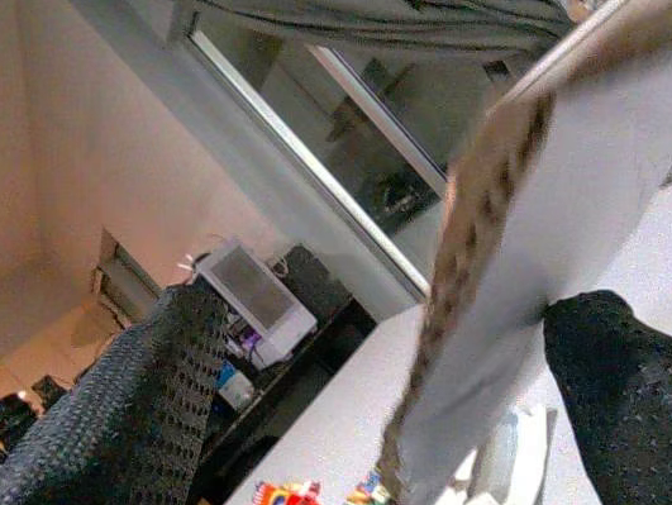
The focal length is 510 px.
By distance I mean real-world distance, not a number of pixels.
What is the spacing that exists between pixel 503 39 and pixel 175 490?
1339mm

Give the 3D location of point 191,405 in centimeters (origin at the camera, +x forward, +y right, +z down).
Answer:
(8.0, -2.2, 2.4)

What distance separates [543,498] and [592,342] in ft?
0.928

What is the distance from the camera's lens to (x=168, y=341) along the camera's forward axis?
7.9 centimetres

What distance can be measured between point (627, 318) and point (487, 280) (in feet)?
0.082

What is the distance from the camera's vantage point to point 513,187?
64 mm

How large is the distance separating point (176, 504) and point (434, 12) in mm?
1380

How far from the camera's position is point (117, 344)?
78 mm

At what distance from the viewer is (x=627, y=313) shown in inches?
3.28

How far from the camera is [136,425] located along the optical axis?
64 mm

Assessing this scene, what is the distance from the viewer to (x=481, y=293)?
0.261ft

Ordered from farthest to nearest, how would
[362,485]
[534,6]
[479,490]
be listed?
[534,6], [362,485], [479,490]

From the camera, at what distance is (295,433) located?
2.848 feet

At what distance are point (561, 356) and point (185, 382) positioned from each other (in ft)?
0.207

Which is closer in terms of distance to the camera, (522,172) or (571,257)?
(522,172)

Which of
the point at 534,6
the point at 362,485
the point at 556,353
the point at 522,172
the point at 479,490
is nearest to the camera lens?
the point at 522,172

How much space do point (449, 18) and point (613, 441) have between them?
1.351m

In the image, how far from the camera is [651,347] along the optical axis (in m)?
0.071

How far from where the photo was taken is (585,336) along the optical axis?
0.271ft

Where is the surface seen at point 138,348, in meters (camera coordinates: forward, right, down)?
(0.075, -0.029, 0.014)

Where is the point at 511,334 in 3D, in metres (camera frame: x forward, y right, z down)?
(0.101, 0.035, 0.017)

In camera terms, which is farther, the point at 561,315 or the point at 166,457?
the point at 561,315

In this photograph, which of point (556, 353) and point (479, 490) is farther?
point (479, 490)
